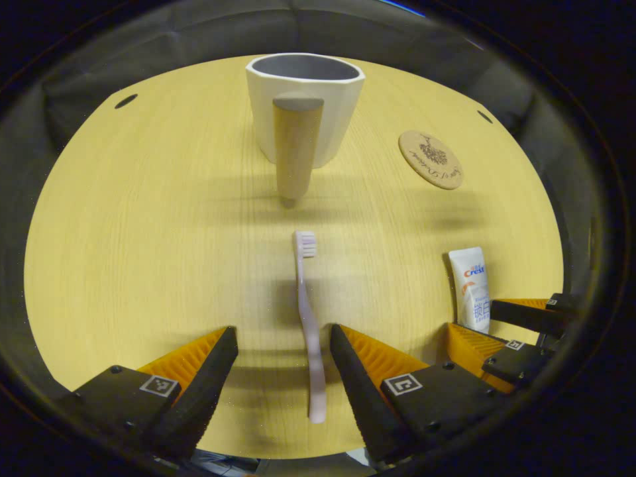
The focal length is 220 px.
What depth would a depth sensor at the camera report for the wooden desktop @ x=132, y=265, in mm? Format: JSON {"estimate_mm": 136}
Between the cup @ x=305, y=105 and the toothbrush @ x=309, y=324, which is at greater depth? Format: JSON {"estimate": "toothbrush"}
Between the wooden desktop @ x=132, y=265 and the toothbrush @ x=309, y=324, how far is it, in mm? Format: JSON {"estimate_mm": 168}
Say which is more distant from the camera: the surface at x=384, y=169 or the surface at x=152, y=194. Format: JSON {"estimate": "surface at x=384, y=169"}
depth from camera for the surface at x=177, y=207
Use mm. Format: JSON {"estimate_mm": 162}
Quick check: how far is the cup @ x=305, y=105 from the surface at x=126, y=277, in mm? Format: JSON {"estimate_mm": 207}
